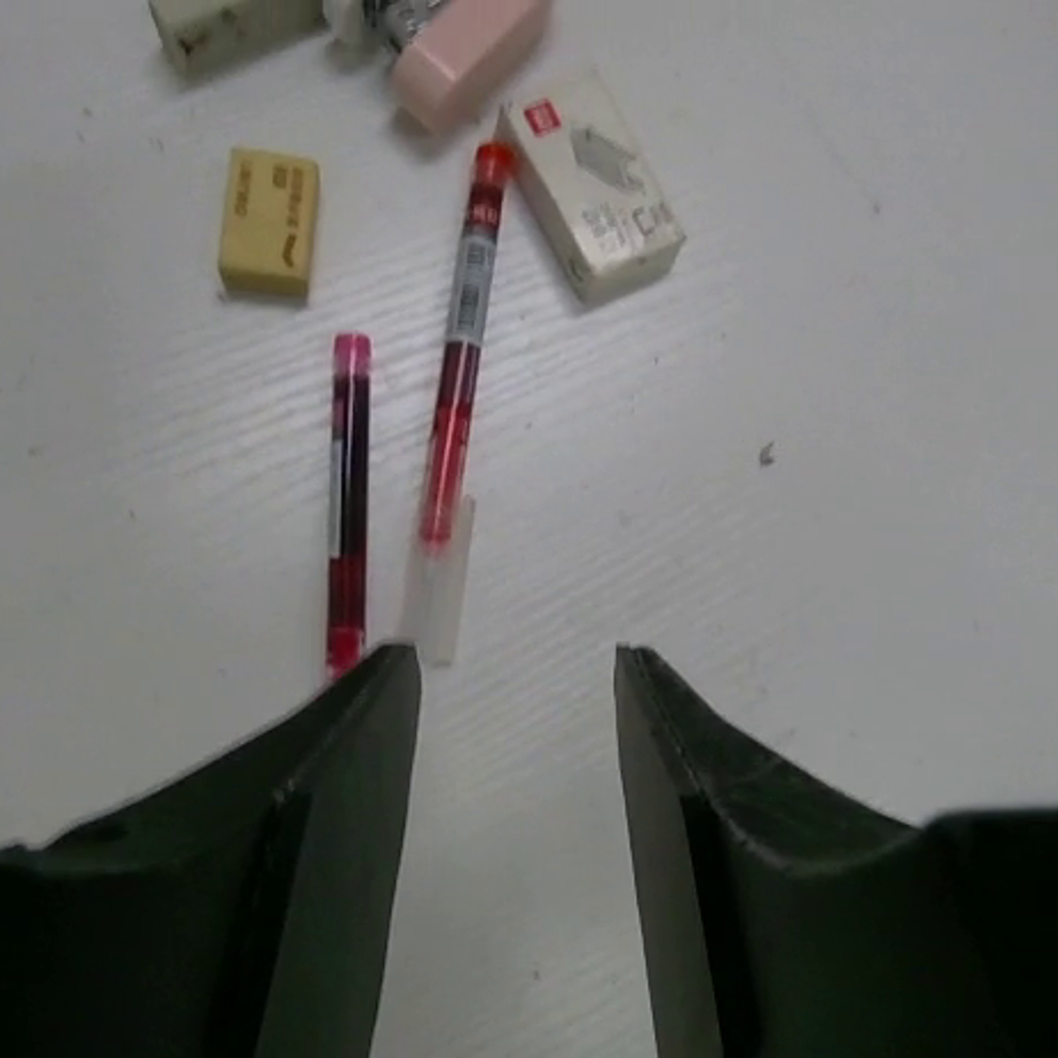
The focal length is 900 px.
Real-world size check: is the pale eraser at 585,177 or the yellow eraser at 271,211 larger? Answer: the pale eraser
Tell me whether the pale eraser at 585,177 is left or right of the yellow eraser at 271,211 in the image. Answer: right
